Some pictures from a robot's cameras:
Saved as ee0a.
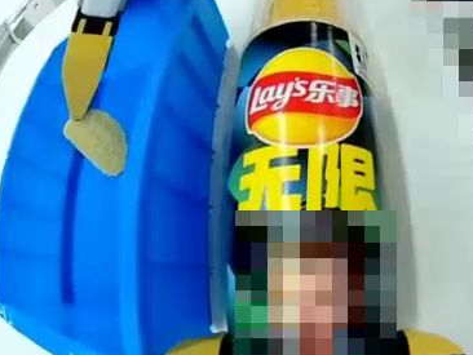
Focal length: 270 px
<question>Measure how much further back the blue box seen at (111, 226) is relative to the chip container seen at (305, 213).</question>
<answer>About 0.105 m further away.</answer>
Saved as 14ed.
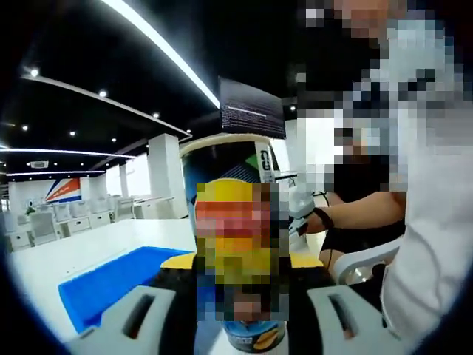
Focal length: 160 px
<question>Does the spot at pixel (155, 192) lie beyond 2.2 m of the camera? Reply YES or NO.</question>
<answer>YES</answer>
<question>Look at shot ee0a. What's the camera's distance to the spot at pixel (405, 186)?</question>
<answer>The camera is 0.128 m from the spot at pixel (405, 186).</answer>
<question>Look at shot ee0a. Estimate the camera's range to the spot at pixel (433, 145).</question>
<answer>Maybe 0.129 m.</answer>
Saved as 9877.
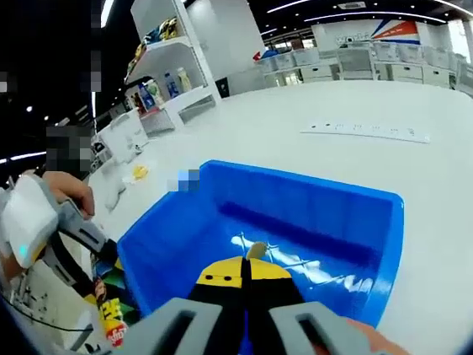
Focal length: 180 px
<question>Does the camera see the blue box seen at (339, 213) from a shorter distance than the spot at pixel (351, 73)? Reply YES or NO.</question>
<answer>YES</answer>
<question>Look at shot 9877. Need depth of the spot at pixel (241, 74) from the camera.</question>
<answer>2.055 m.</answer>
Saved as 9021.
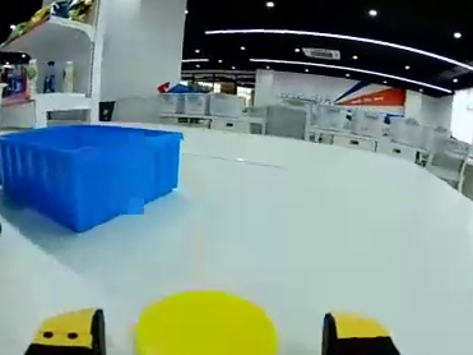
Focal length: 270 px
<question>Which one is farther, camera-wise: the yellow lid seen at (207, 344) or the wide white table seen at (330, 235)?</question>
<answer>The more distant is the wide white table.</answer>
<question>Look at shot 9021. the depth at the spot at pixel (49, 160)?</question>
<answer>Roughly 0.189 m from the viewpoint.</answer>
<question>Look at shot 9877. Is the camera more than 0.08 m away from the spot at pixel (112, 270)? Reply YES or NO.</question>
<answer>YES</answer>
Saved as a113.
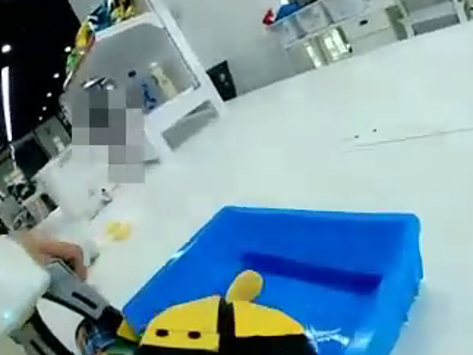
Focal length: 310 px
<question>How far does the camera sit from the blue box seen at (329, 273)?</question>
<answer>Looks like 0.276 m.</answer>
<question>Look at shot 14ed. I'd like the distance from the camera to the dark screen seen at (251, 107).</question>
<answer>I'd estimate 0.922 m.</answer>
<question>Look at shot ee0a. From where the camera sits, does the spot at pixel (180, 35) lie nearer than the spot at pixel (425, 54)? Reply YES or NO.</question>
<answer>YES</answer>
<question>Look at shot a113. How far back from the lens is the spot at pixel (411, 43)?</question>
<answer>About 0.758 m.</answer>
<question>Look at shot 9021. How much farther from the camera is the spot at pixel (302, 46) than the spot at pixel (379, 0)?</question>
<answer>The spot at pixel (302, 46) is 2.314 m farther back.</answer>
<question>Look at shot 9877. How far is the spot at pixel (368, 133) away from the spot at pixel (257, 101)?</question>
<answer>Around 0.615 m, point to point.</answer>
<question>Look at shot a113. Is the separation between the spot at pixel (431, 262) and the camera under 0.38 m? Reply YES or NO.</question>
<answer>YES</answer>
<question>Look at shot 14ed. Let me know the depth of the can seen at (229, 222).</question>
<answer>That's 0.088 m.</answer>
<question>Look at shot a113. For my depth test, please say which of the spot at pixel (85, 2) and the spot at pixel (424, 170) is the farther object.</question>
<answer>Farther: the spot at pixel (85, 2)</answer>
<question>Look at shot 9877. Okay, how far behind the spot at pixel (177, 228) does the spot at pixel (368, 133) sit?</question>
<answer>That's about 0.060 m.</answer>
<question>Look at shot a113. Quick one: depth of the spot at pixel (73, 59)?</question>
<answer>1.288 m or so.</answer>
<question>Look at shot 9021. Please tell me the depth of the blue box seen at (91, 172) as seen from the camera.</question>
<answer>Depth: 0.198 m.</answer>
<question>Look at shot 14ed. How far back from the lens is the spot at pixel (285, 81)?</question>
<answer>Around 2.708 m.</answer>
